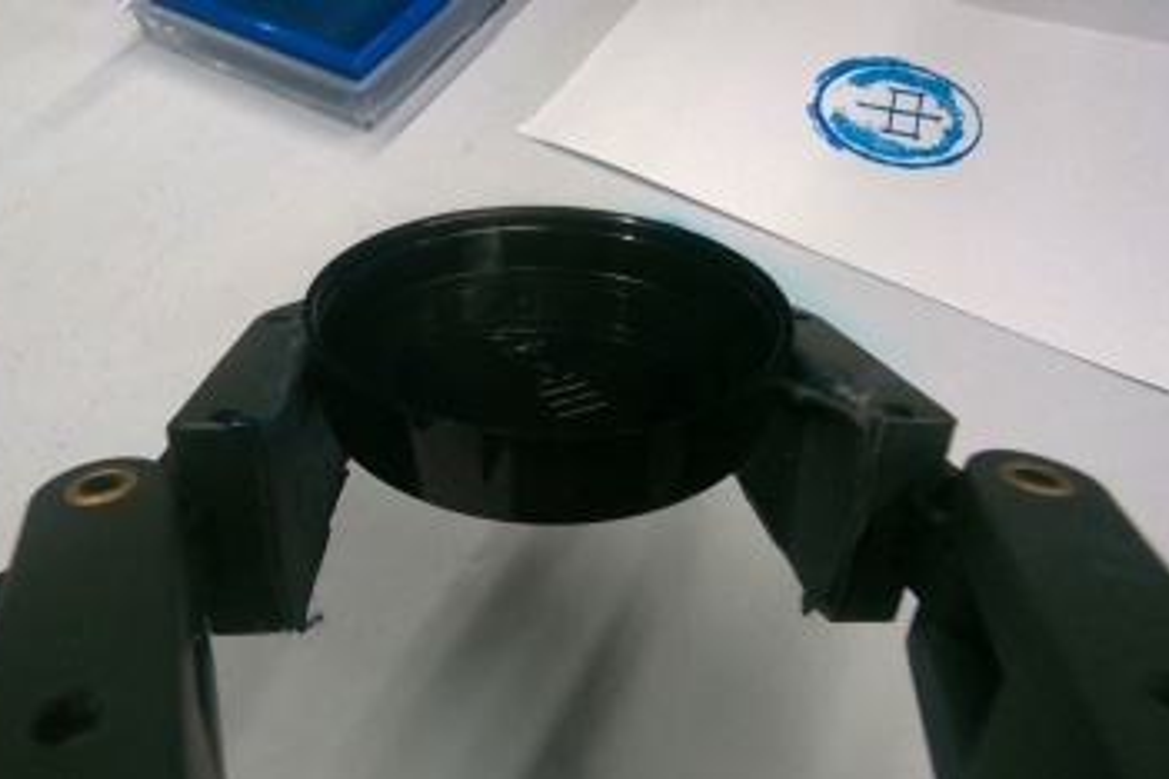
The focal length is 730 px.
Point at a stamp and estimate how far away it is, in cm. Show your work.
Pixel: (894, 114)
Opposite edges: (818, 87), (976, 139)
Span in the image = sqrt((976 - 818)**2 + (139 - 87)**2) = 166 px
Physical span ~ 4.0 cm
Distance from the camera = focal length * physical span / span in the image = 730 * 4.0 / 166 = 17.6 cm
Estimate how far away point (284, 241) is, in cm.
17.2
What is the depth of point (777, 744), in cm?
11.3
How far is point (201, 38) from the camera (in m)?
0.203
